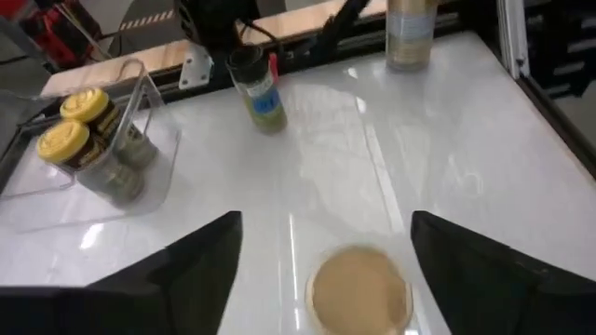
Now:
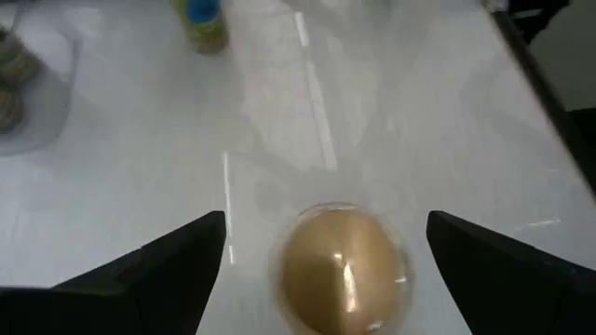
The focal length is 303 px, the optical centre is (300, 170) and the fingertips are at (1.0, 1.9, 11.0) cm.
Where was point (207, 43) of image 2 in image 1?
[269, 127]
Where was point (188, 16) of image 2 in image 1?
[254, 108]
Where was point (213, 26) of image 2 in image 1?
[274, 114]
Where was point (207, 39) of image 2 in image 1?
[269, 125]
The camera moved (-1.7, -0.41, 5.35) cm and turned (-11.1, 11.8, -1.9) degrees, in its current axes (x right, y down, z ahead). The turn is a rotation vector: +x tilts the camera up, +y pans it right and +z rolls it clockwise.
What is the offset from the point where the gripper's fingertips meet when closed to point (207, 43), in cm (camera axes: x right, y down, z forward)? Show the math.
Match in image 1: (269, 127)
Lens distortion: small
Corrected for the turn = (269, 127) rotated by (11.1, -11.8, 1.9) degrees = (203, 59)
Parallax in y = 59 - 43 = 16 px
Pixels from centre = 59 - 170 = -111 px
Depth = (focal length · move down - pixels from centre · move ahead) / parallax = (303 · (-0.41) - (-111) · 5.35) / 16 = (-124.23 - (-593.85)) / 16 = 469.62 / 16 = 29.4 cm
Right of the camera ≈ -9.2 cm
Down from the camera ≈ -12.5 cm
From the fingertips = (right, down, depth) - fingertips = (-9.2, -12.5, 29.4) - (1.0, 1.9, 11.0) = (-10.2, -14.4, 18.4) cm
Between the fingers? no
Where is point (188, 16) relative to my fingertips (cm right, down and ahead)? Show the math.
Match in image 1: (254, 108)
Lens distortion: small, but the parallax is too slight for a reliable depth
Estimated depth ≈ 27.2 cm
Right of the camera ≈ -10.2 cm
Down from the camera ≈ -14.0 cm
From the fingertips = (right, down, depth) - fingertips = (-10.2, -14.0, 27.2) - (1.0, 1.9, 11.0) = (-11.2, -15.9, 16.2) cm
Between the fingers? no
